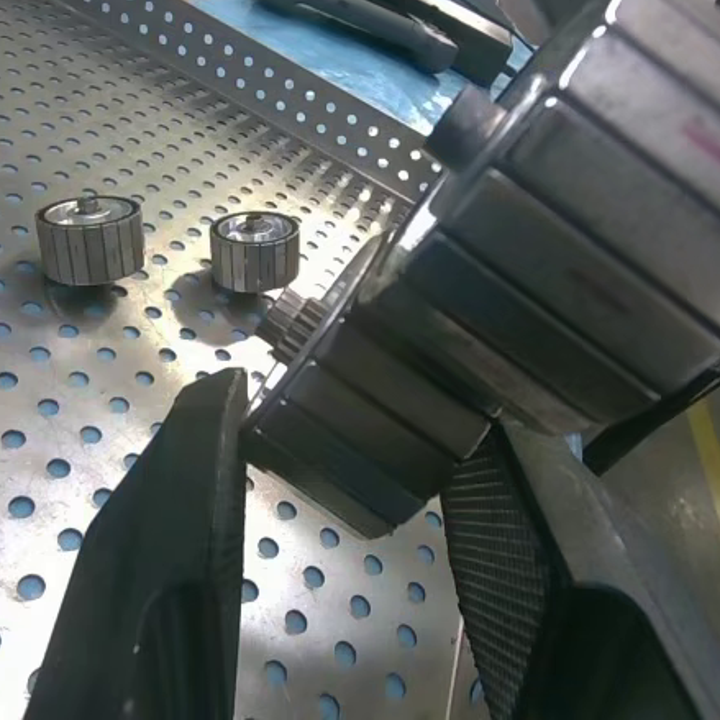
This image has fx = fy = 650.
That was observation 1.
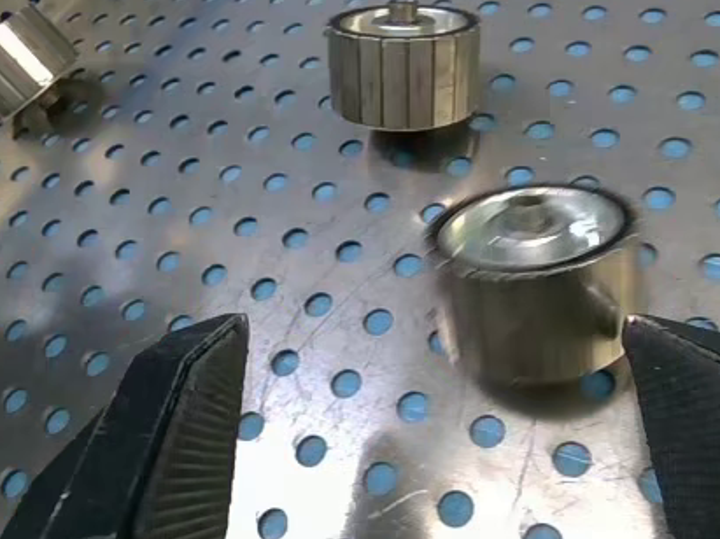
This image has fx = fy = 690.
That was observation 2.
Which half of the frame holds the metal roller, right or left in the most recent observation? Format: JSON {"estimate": "right"}
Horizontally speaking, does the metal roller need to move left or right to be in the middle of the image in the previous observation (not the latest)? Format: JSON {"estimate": "right"}
